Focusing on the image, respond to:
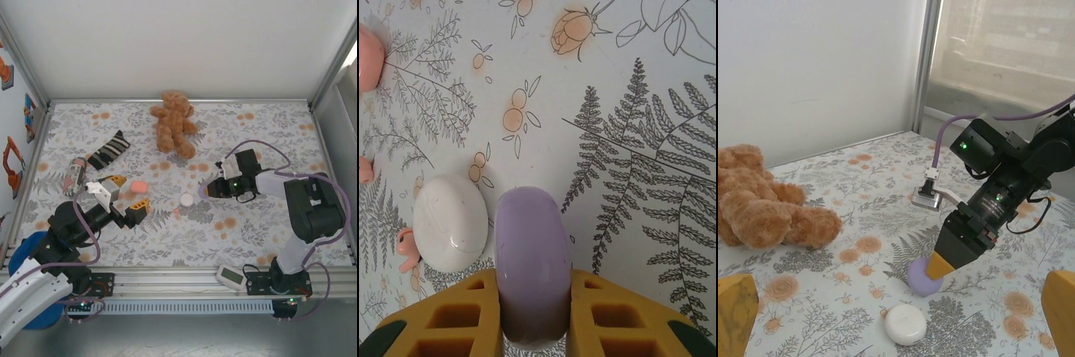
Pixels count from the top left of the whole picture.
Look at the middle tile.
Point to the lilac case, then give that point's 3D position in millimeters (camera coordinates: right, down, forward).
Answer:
(529, 244), at (-2, 17, 76)

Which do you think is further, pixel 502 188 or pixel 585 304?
pixel 502 188

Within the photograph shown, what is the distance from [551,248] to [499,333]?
23mm

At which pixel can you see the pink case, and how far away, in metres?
(359,55), 0.217 metres

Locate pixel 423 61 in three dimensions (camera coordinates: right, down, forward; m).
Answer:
(-0.075, -0.077, 0.193)

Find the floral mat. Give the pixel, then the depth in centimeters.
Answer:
(684, 112), 9.0 centimeters

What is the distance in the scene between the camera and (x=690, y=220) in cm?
8.9

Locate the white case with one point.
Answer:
(450, 222)

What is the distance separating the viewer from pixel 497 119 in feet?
0.475

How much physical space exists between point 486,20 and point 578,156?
3.58 inches

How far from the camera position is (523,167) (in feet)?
0.439

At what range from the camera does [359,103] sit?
0.265 metres

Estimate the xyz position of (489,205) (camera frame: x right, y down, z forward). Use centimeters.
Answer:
(-2.4, 1.4, 14.8)

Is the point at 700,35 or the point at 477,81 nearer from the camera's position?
the point at 700,35

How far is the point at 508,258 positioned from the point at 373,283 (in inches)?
8.77

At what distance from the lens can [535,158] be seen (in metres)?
0.129

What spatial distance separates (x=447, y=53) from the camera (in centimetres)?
17.5

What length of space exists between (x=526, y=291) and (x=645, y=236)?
47 mm

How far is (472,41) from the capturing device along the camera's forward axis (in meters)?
0.159

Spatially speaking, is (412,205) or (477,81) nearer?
(477,81)

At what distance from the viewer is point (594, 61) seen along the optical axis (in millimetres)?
111
